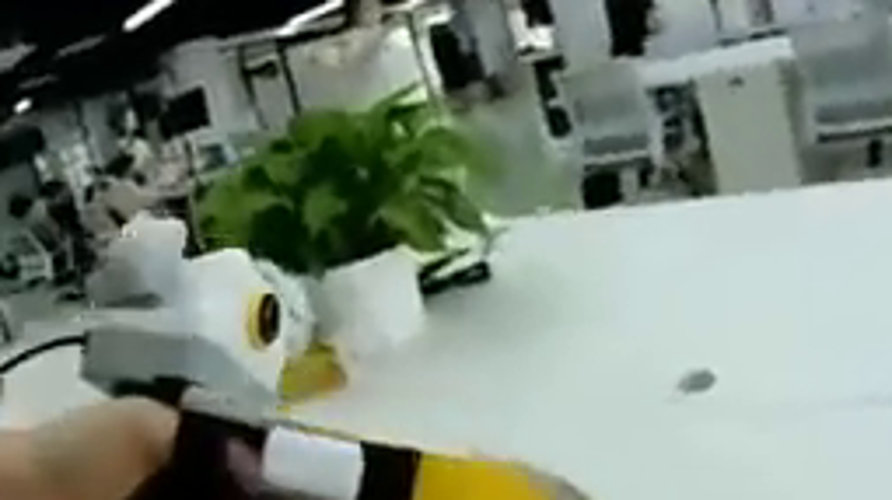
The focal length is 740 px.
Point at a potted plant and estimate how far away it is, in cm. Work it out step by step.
Location: (351, 194)
Edge pixels: (299, 275), (431, 108)
Size in the image = √((431 - 299)² + (275 - 108)²) = 213 px
Physical size ≈ 27.0 cm
Distance = focal length · physical size / size in the image = 740 · 27.0 / 213 = 93.8 cm
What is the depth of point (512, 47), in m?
5.455
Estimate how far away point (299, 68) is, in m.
5.527
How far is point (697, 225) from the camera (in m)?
1.073
